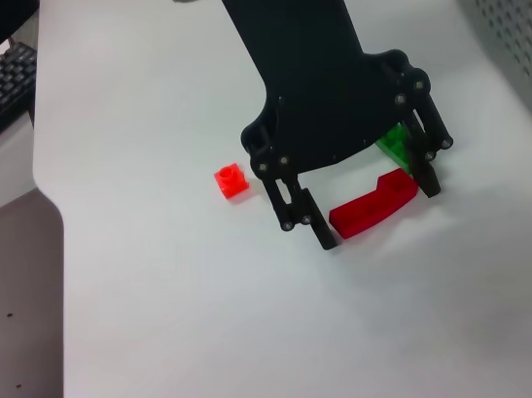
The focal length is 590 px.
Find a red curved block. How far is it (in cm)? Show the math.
Location: (362, 213)
Edges: (336, 229), (410, 178)
Size in pixels = sqrt((410 - 336)**2 + (229 - 178)**2) = 90 px
True size ~ 4.8 cm
Distance = focal length * true size / size in pixels = 590 * 4.8 / 90 = 31.5 cm
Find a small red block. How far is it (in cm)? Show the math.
Location: (232, 183)
Edges: (219, 187), (243, 174)
Size in pixels = sqrt((243 - 219)**2 + (187 - 174)**2) = 27 px
True size ~ 1.6 cm
Distance = focal length * true size / size in pixels = 590 * 1.6 / 27 = 35.0 cm
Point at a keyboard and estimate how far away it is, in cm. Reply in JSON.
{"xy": [6, 82], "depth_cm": 79.2}
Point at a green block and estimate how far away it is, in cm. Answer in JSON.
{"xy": [390, 143], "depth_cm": 33.0}
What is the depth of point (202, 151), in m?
0.381
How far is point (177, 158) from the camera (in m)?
0.383
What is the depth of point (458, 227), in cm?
29.9
